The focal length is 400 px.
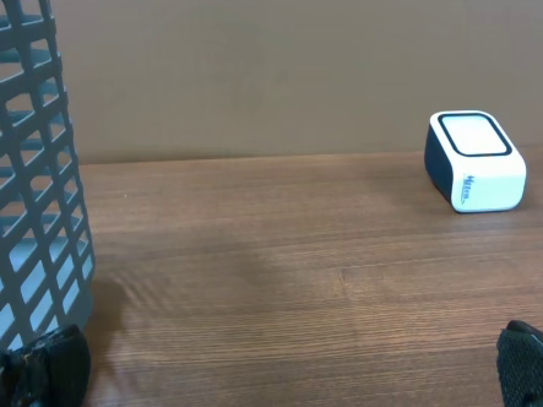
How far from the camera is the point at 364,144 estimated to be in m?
0.628

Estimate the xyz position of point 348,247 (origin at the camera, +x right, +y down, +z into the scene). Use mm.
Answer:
(82, 46, 415)

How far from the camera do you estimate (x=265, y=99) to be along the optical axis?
1.944 ft

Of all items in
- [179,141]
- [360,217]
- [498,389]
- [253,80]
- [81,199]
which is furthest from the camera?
[179,141]

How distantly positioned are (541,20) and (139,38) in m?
0.561

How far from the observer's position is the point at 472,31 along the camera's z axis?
54.3 cm

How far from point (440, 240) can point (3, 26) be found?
0.402 m

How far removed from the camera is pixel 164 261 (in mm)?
408

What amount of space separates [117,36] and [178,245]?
0.315m

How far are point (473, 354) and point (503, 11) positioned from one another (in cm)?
48.2

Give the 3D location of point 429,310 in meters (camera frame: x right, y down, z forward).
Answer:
(0.135, 0.091, 0.330)

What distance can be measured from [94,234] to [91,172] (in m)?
0.181

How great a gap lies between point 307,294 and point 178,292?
0.384 feet

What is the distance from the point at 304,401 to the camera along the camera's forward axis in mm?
265

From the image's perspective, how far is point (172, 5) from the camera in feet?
1.735

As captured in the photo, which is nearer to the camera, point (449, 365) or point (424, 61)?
point (449, 365)

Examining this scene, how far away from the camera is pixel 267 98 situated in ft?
1.941

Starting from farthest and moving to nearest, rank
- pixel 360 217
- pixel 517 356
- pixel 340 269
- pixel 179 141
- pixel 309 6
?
pixel 179 141
pixel 309 6
pixel 360 217
pixel 340 269
pixel 517 356

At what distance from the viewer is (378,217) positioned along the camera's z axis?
0.460 metres

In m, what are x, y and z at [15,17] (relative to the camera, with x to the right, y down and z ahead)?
(-0.141, -0.102, 0.227)

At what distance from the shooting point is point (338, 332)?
1.033ft

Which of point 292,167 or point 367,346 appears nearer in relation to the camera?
point 367,346

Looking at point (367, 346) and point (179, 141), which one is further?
point (179, 141)
